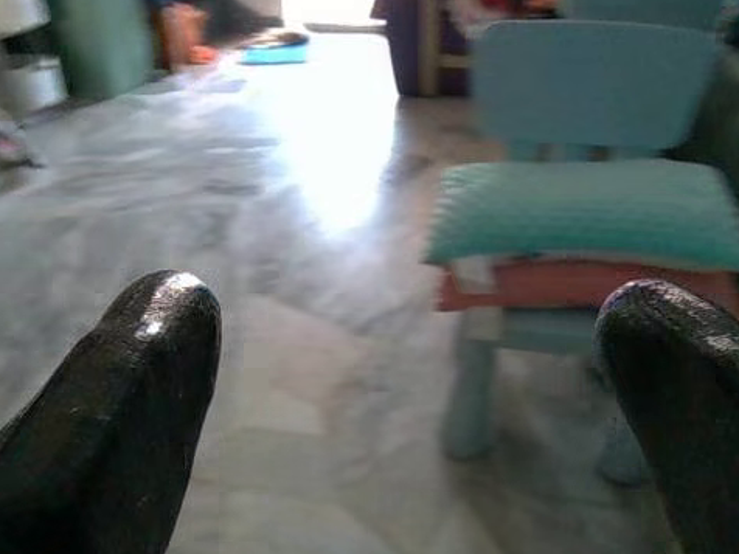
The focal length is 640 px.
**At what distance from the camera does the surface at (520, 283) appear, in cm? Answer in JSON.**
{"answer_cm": 94.5}

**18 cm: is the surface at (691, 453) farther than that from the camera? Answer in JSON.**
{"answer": false}

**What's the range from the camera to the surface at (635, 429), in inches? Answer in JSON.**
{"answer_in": 3.8}

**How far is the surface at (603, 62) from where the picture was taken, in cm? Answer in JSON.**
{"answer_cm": 101.9}

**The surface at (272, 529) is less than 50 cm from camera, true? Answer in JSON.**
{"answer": false}

